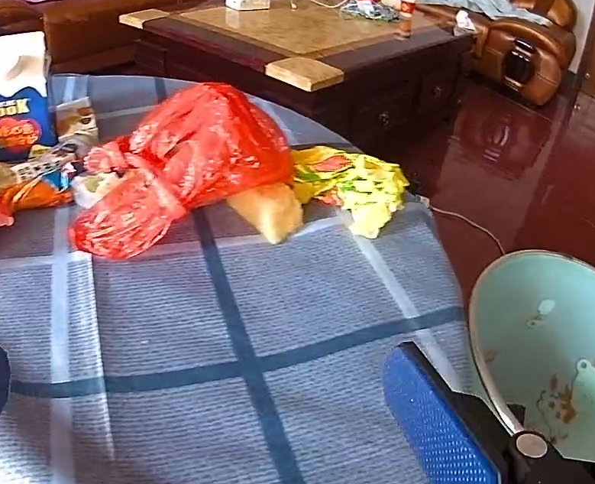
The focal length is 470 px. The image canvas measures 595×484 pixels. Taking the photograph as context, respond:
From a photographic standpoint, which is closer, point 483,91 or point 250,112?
point 250,112

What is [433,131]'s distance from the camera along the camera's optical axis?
1938mm

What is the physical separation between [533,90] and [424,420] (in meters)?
2.83

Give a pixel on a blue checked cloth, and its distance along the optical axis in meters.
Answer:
[119, 364], 0.239 meters

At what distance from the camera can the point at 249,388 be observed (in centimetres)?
24.1

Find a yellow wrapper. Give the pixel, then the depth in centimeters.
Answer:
(356,180), 33.0 centimeters

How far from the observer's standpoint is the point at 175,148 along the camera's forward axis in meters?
0.30

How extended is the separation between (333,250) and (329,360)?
0.305ft

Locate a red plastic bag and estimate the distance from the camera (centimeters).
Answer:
[195, 165], 30.0 centimeters

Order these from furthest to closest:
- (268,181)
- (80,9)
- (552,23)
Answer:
1. (552,23)
2. (80,9)
3. (268,181)

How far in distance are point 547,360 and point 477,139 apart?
1752mm

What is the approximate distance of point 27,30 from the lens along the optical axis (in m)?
1.53

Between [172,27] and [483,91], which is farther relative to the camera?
[483,91]

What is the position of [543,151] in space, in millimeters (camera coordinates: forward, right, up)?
(2078, 1238, 412)

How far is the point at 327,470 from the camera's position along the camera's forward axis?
0.21 metres

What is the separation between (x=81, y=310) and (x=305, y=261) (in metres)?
0.15

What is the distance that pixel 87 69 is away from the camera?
1.83 metres

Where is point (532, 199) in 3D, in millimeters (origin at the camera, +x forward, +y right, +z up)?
(1692, 938, 148)

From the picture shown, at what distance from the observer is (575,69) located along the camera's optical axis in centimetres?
307.5

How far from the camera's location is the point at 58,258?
0.29 m

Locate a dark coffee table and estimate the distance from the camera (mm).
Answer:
(310,43), 1266 mm
